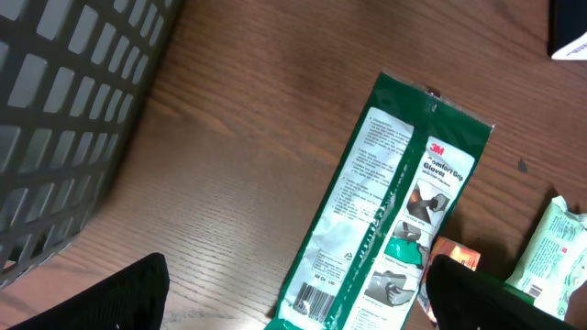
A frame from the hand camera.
Please say if the green glove pack at (416, 142) is on the left or right of the tool.
Right.

how far to strafe and how far to raise or lower to aim at the grey basket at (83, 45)
I need it in cm.
Left by 12.0 centimetres and up by 6.0 centimetres.

How far ahead of the fingertips, along the approach axis, is the green glove pack at (416, 142)? I need it in cm.
22.0 centimetres.

Robot self-check: advance 20 centimetres in gripper direction; still short of the grey basket? Return a boolean.
False

